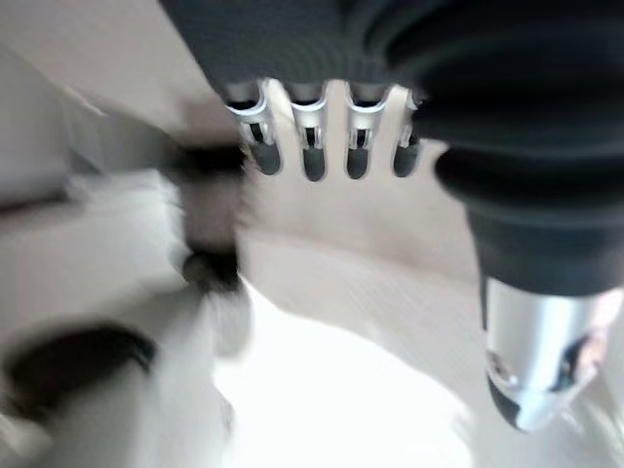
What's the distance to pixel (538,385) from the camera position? About 10.0 centimetres.
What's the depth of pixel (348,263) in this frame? 31.6 centimetres or so.
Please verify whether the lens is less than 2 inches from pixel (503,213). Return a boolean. false
